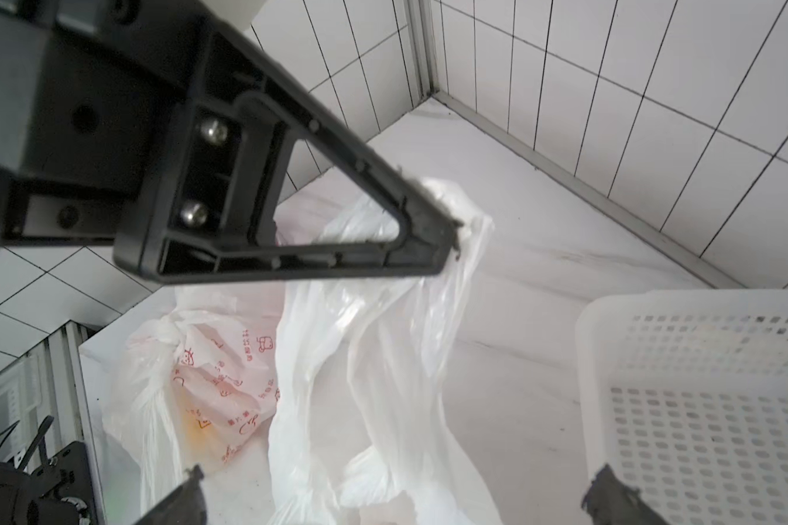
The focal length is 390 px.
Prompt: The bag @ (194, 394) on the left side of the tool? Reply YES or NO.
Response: YES

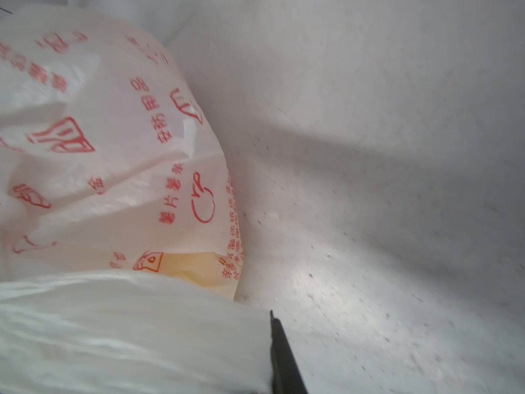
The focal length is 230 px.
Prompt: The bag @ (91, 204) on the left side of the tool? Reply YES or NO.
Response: YES

